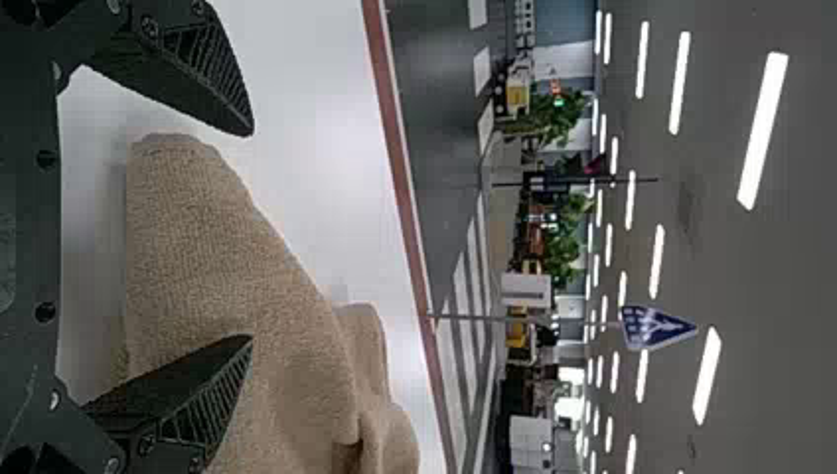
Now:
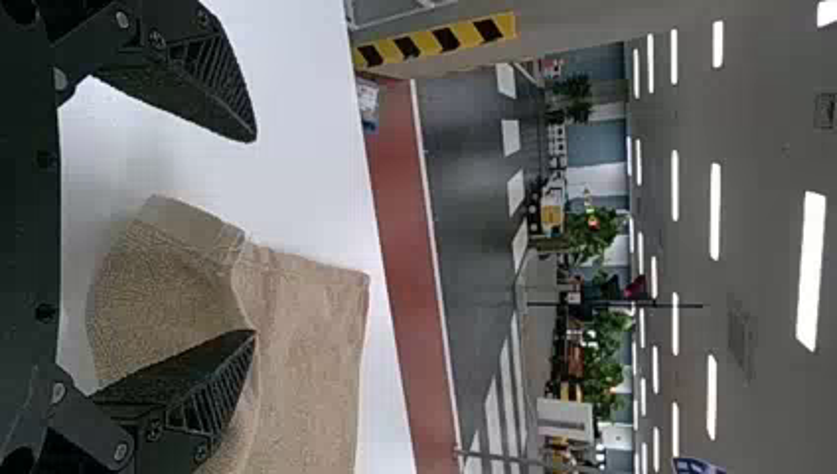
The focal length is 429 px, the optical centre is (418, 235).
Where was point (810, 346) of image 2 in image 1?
[748, 206]
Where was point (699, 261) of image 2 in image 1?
[658, 138]
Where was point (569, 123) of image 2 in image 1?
out of view
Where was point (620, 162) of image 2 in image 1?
[589, 41]
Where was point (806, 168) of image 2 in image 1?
[774, 28]
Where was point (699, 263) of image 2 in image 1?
[658, 140]
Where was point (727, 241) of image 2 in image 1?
[687, 115]
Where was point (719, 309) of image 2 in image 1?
[672, 181]
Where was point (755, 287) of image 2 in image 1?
[707, 157]
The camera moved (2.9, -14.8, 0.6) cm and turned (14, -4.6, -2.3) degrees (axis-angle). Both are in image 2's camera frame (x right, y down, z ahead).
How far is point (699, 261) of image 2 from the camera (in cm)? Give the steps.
Match in image 1: (658, 138)
Lens distortion: small
Without the rotation = (658, 138) rotated by (-14, 4.6, 2.3) degrees = (701, 253)
Parallax in y = 253 - 261 = -8 px, too small to triangulate
Estimated depth ≈ 650.3 cm
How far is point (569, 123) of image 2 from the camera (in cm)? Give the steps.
Match in image 1: out of view, so can't triangulate
Estimated depth ≈ 1315.1 cm
